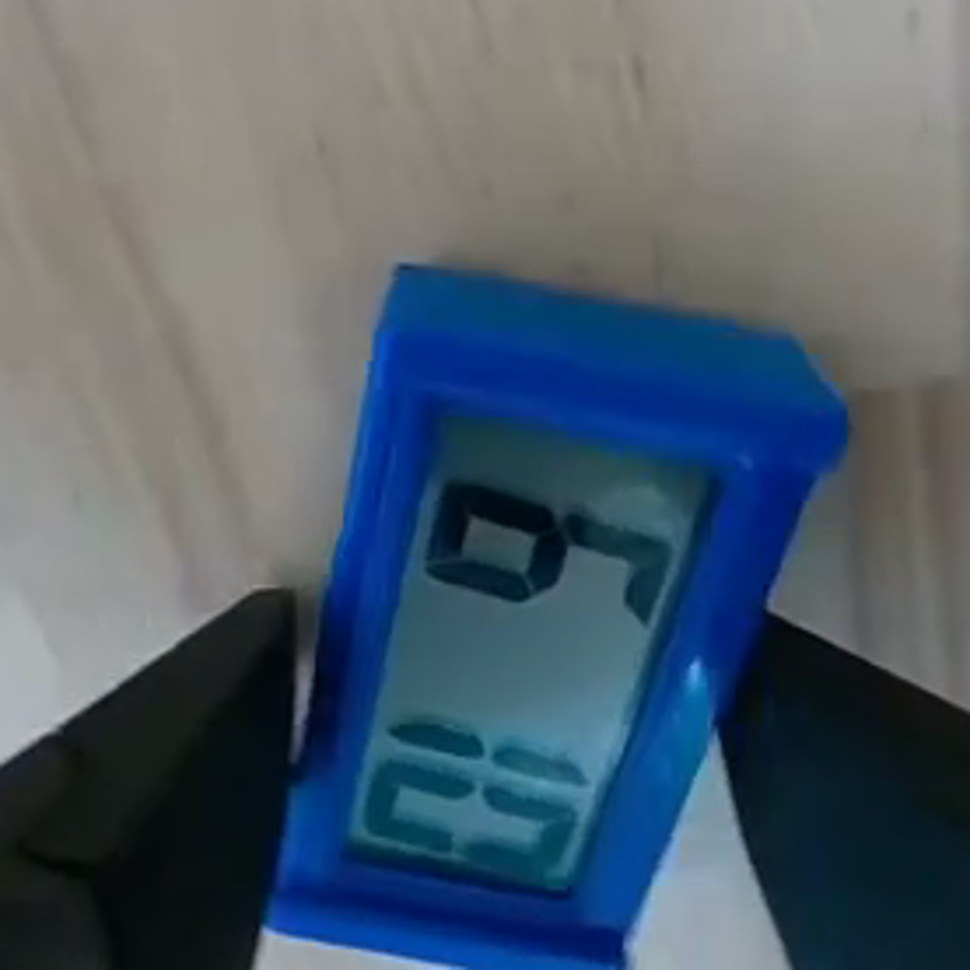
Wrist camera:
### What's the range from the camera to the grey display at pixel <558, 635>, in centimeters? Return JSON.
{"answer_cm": 8.6}

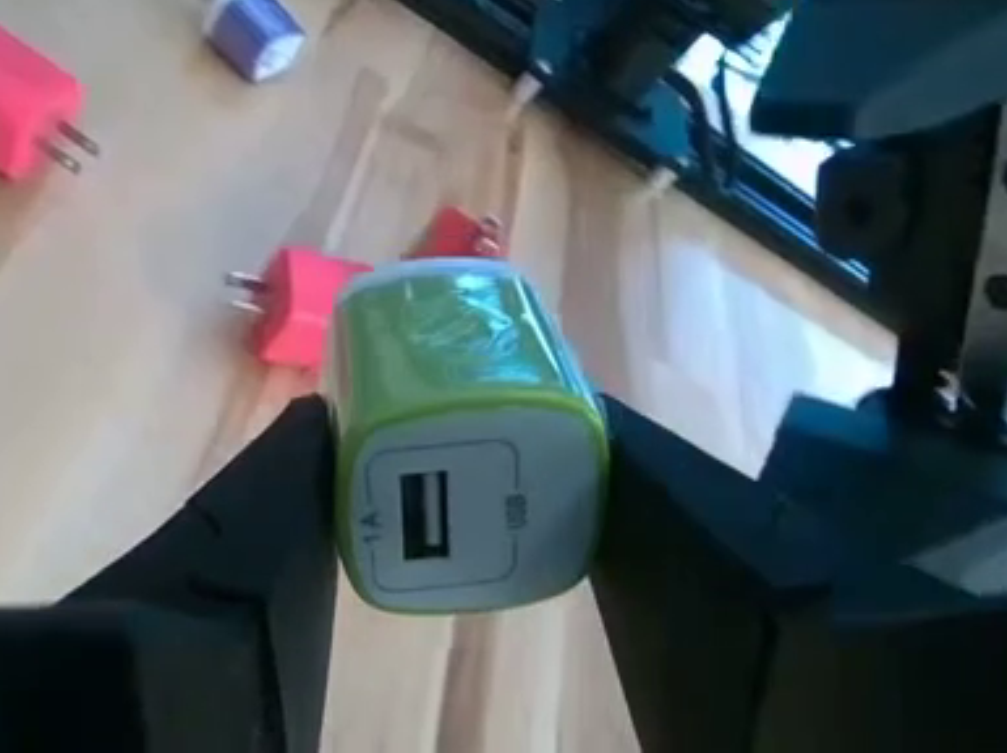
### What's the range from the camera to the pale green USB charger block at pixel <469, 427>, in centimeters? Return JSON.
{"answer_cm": 8.4}

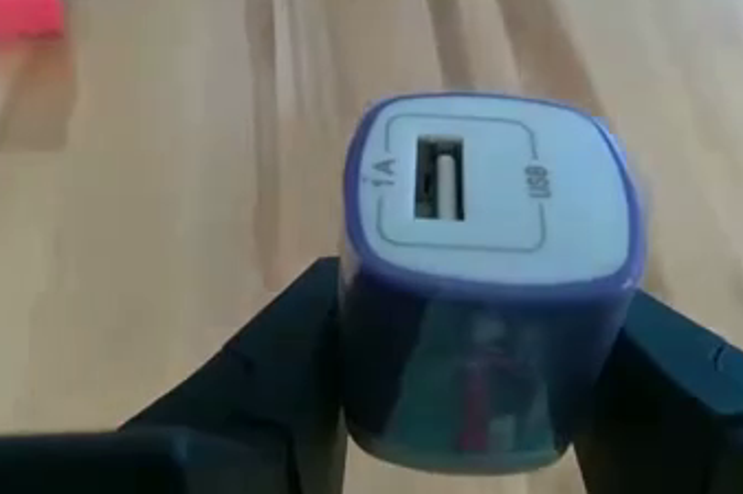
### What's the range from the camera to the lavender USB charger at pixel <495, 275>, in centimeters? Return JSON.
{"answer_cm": 6.4}

